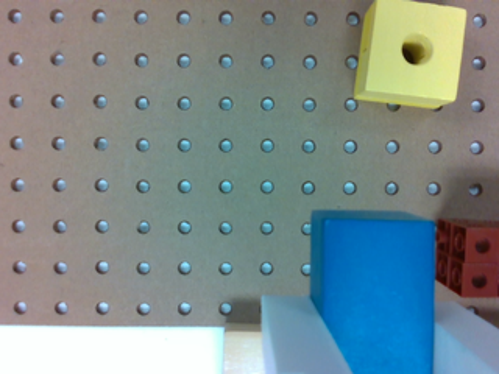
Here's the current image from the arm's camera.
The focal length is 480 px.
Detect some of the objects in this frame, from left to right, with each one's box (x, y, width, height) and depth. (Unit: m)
- yellow wooden block: [354, 0, 112, 108], 0.281 m
- red block: [435, 249, 14, 38], 0.286 m
- red block: [437, 220, 15, 34], 0.284 m
- red block: [444, 220, 55, 45], 0.258 m
- red block: [448, 259, 51, 39], 0.261 m

